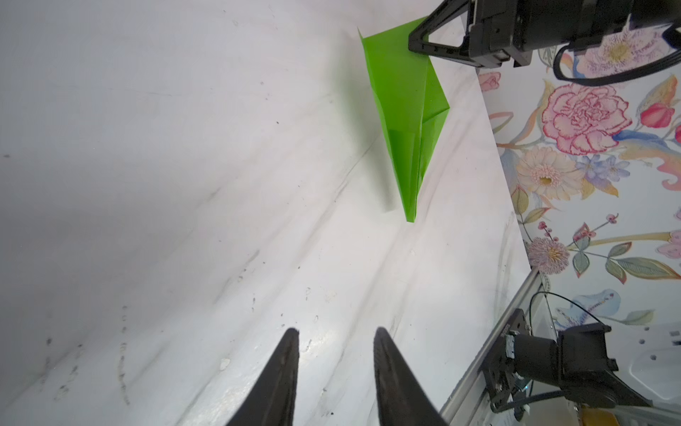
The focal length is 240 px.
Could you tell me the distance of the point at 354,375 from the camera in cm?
22.1

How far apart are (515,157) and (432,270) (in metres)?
0.494

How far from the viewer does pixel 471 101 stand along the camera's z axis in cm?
54.5

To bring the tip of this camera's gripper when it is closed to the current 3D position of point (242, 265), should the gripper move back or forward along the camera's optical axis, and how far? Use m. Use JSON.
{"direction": "forward", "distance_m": 0.083}

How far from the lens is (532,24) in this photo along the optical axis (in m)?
0.173

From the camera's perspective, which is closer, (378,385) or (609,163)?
(378,385)

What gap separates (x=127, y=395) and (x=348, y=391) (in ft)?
0.529

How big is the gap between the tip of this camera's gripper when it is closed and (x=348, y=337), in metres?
0.145

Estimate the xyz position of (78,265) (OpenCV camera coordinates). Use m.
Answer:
(-0.138, 0.029, 0.127)

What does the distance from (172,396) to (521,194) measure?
0.776 metres

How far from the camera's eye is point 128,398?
129 millimetres

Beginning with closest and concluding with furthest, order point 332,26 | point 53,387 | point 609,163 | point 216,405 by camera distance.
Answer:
point 53,387 → point 216,405 → point 332,26 → point 609,163

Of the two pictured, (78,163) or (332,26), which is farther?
(332,26)

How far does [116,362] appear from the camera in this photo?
0.423ft

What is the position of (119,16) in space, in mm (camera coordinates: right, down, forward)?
(-145, -119, 158)

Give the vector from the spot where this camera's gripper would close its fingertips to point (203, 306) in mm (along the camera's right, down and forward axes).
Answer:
(-88, 11, 64)

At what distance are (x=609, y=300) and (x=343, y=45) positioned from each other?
76.5cm

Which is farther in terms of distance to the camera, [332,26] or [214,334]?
[332,26]

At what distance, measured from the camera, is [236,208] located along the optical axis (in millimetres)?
182

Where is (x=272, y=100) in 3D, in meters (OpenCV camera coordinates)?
(-0.059, -0.091, 0.219)

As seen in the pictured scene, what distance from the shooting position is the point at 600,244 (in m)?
0.538

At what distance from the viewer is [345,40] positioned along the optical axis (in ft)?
0.990

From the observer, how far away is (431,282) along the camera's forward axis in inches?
12.67

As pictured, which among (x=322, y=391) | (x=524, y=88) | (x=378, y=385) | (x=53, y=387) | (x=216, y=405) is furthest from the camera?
(x=524, y=88)

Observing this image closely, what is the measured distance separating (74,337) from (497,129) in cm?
81.8

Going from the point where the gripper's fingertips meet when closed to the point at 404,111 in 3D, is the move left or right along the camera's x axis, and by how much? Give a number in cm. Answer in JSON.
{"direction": "right", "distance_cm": 7.3}
